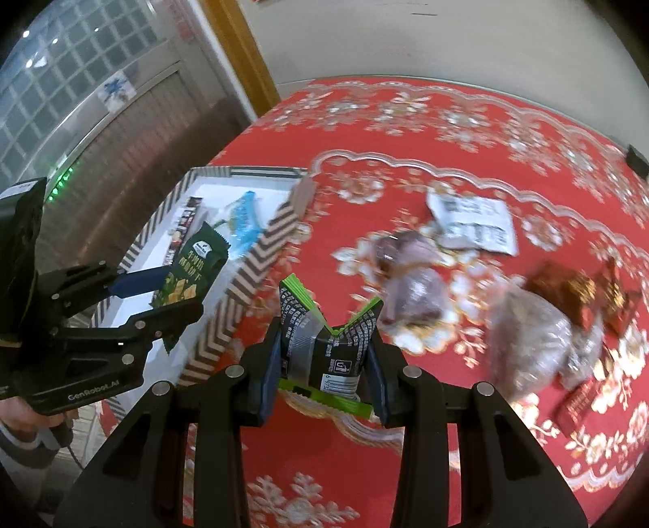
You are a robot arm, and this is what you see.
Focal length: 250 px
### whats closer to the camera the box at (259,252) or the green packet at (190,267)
The green packet

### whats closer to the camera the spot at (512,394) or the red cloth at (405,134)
The spot at (512,394)

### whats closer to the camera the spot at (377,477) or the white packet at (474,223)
The spot at (377,477)

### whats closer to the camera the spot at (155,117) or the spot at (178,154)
The spot at (155,117)

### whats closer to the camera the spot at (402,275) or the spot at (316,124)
The spot at (402,275)

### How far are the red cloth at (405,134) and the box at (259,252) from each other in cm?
25.2 centimeters

